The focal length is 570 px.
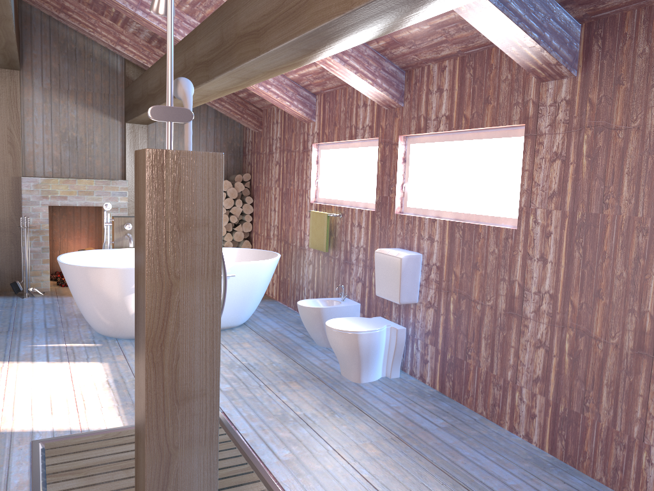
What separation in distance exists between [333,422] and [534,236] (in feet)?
5.09

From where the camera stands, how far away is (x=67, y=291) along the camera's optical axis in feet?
21.6

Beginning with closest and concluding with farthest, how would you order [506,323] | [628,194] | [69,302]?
1. [628,194]
2. [506,323]
3. [69,302]

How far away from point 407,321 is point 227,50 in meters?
2.25

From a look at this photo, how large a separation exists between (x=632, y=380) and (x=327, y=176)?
368cm

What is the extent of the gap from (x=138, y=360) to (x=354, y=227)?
3.03m

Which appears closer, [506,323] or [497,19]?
[497,19]

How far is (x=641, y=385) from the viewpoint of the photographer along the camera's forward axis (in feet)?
8.32

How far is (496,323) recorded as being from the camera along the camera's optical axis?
11.0 feet

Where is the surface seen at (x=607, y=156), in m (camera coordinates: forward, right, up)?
(2.67, 1.32, 0.42)

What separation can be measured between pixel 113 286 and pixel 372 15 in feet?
10.9

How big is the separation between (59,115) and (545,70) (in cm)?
560

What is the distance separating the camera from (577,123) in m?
2.82

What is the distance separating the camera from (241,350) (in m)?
4.60

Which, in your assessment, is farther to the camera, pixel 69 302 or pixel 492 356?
pixel 69 302

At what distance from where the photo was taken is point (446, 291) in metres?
3.76

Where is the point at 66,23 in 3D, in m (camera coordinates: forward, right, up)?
(6.01, -2.77, 2.35)

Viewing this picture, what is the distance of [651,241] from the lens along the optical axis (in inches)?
97.7

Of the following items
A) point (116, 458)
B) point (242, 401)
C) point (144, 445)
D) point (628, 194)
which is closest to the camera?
point (144, 445)

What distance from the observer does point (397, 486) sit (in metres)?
2.63

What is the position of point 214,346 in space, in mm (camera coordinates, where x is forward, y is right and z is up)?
(1990, -394, -353)

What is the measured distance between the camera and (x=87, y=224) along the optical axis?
7.90 m

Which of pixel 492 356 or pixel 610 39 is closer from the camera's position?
pixel 610 39
